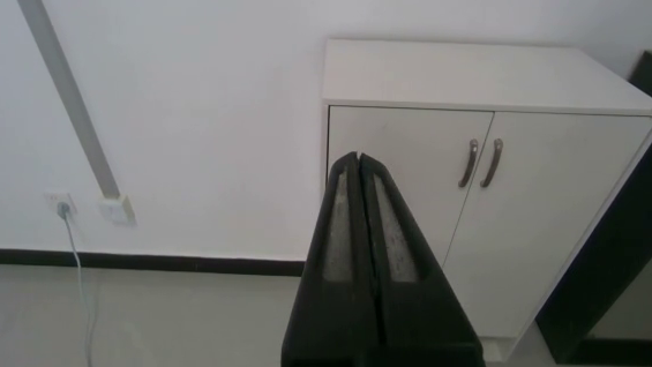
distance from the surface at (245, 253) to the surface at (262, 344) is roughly 25 cm
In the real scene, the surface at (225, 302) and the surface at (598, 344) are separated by 93 cm, point to point.
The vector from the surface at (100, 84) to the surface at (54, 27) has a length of 12 cm.
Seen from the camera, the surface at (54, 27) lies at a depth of 68 cm.
